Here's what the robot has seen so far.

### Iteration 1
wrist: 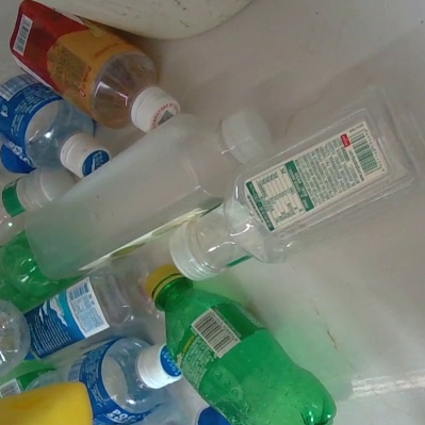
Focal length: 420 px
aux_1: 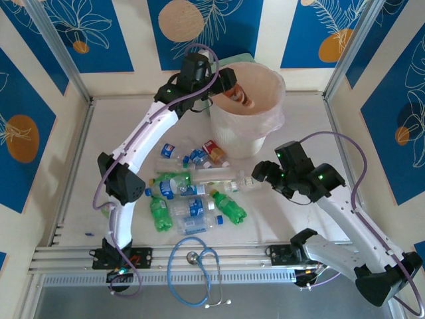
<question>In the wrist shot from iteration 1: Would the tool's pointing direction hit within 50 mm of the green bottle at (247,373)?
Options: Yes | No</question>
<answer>No</answer>

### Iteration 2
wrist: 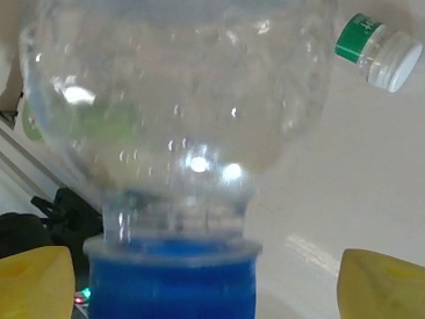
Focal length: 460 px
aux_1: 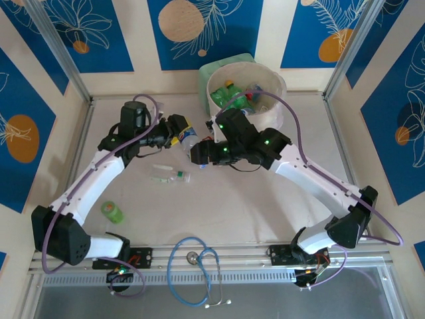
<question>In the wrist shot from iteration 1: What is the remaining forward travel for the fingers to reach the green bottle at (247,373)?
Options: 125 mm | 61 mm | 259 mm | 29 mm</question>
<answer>125 mm</answer>
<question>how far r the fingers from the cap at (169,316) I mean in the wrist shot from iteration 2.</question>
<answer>16 mm</answer>
